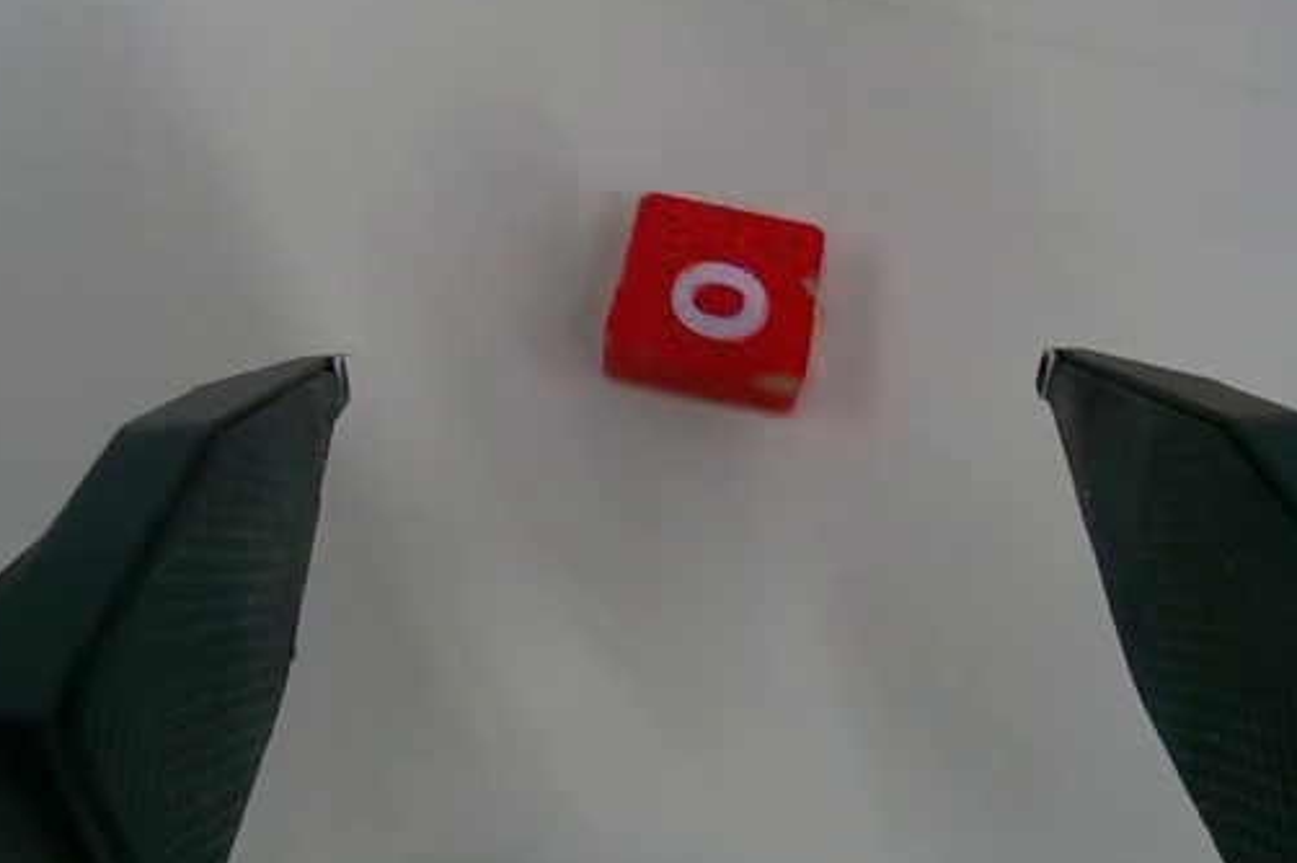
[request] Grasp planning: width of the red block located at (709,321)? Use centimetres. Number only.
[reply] 3.3
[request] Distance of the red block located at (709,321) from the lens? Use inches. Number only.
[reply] 6.6
